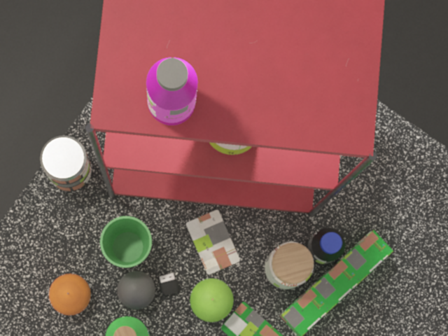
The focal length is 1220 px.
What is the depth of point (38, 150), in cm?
271.0
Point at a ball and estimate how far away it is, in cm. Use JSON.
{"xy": [136, 290], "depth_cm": 177.9}
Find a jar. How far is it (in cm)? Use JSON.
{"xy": [289, 265], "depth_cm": 174.3}
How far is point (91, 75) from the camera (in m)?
2.74
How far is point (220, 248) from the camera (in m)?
1.85
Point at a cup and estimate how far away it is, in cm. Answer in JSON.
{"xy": [125, 241], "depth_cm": 184.2}
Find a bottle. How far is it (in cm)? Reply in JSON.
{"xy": [326, 246], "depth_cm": 175.9}
